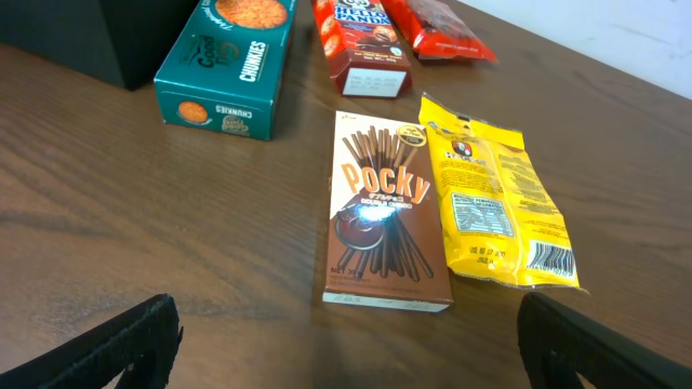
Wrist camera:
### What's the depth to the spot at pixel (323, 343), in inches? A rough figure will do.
8 inches

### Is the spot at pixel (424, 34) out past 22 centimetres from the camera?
yes

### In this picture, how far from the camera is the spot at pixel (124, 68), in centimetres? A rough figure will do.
25 centimetres

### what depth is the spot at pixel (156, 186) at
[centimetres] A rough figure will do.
23 centimetres

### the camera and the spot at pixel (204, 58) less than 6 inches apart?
no

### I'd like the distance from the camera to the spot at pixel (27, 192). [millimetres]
208 millimetres

